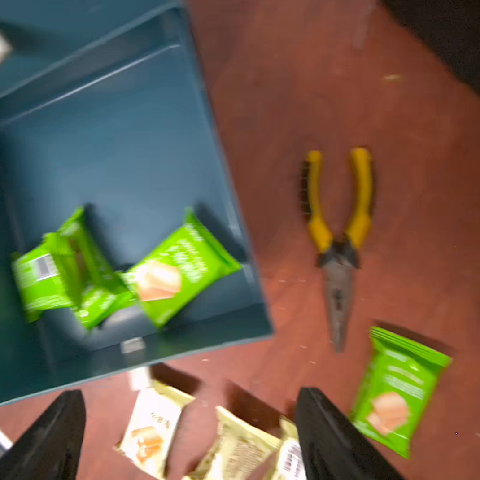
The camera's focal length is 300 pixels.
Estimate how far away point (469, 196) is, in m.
0.248
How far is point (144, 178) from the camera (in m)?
0.231
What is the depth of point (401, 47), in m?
0.270
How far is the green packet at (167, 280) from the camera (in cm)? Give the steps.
Physical span ≈ 6.7 cm
Edge pixels: (141, 304), (214, 238)
Apparent span = sqrt((214 - 141)^2 + (304 - 238)^2) = 98 px
Distance = focal length * physical span / apparent span = 300 * 6.7 / 98 = 20.5 cm
